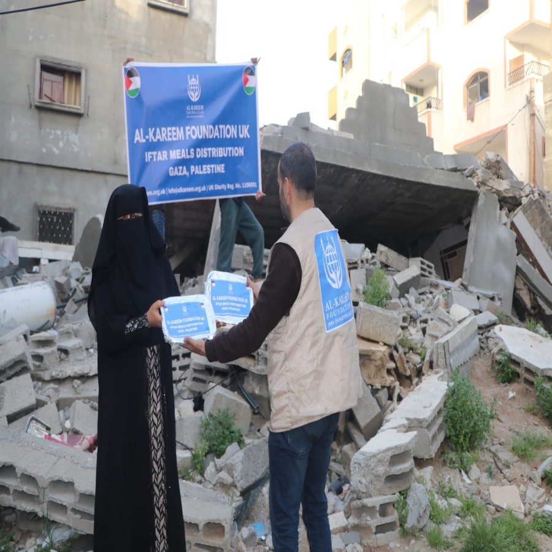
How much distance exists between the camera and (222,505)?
312 cm

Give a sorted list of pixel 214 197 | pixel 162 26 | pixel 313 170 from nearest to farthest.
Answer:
pixel 313 170 < pixel 214 197 < pixel 162 26

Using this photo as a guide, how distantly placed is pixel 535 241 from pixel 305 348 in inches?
350

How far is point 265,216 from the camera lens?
867 cm

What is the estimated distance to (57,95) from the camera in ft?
41.9

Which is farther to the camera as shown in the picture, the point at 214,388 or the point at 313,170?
the point at 214,388

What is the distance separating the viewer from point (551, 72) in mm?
15070

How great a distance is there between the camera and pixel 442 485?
148 inches

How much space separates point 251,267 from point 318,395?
4.91 meters

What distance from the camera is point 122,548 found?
248 centimetres

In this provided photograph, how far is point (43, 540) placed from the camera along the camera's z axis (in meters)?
3.19

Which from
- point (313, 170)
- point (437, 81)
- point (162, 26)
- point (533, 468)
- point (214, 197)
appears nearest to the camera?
point (313, 170)

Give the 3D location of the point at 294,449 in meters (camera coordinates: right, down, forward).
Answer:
(0.08, 0.73, 2.08)

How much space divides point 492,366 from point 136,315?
452cm

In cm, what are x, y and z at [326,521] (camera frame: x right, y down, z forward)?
(24, 114, 229)

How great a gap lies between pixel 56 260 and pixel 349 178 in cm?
684

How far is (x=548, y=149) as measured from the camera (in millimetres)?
15500

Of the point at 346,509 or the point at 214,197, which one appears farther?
the point at 214,197

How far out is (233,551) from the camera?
3074mm

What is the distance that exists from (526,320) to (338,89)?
24766 millimetres

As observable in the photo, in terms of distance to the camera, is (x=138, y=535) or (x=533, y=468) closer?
(x=138, y=535)

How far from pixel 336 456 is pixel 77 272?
6.00 meters

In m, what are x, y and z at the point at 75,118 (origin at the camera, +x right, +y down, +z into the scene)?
(-5.21, -4.09, 12.77)
